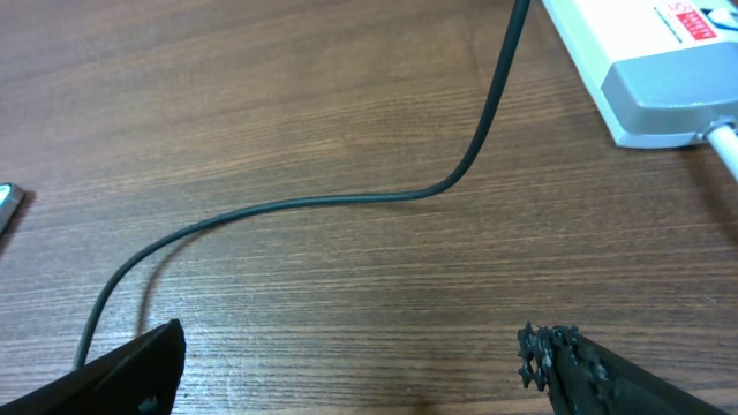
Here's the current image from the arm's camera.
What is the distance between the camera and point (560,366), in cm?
Around 8.7 centimetres.
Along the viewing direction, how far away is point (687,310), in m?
Around 0.127 metres.
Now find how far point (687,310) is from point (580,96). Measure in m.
Around 0.108 metres.
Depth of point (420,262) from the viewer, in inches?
Around 6.2 inches.
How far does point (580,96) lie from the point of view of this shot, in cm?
Around 18.5 centimetres.
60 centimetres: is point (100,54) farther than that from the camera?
Nope.
